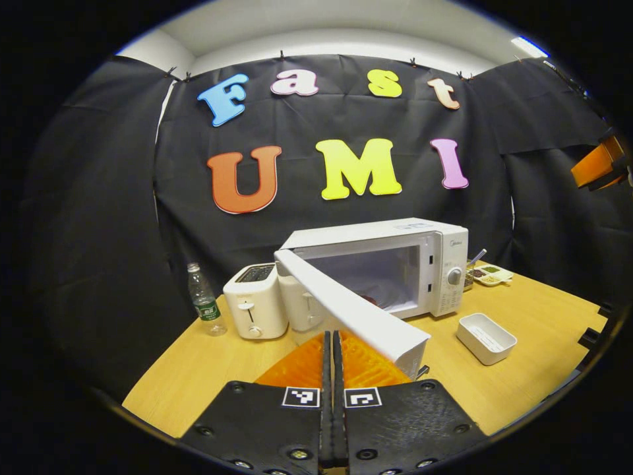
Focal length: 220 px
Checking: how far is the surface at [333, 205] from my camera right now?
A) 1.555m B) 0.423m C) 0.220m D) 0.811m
D) 0.811m
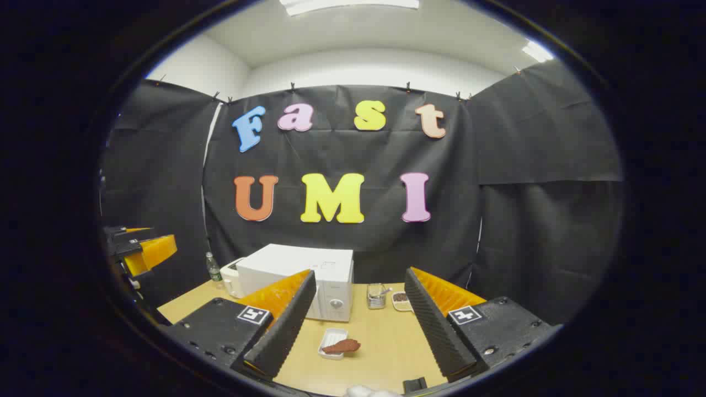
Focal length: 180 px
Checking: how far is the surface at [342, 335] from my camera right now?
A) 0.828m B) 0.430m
B) 0.430m
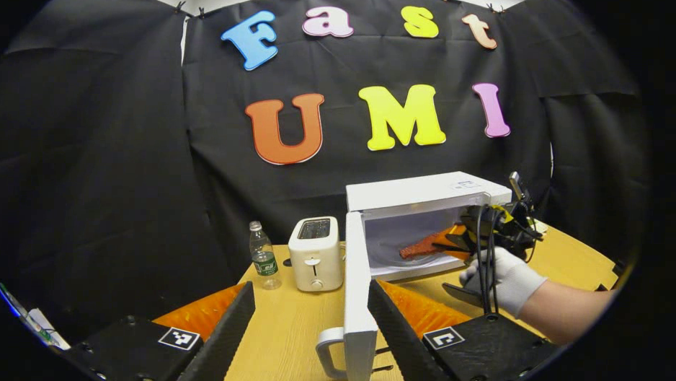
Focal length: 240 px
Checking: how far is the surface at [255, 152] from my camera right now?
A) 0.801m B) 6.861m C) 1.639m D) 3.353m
A) 0.801m
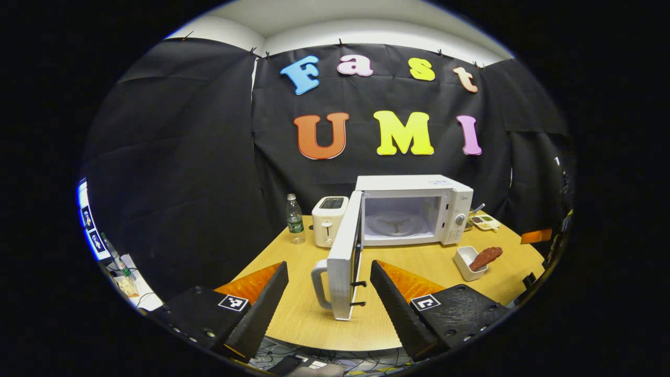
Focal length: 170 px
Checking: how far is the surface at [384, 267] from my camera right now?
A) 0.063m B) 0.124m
B) 0.124m
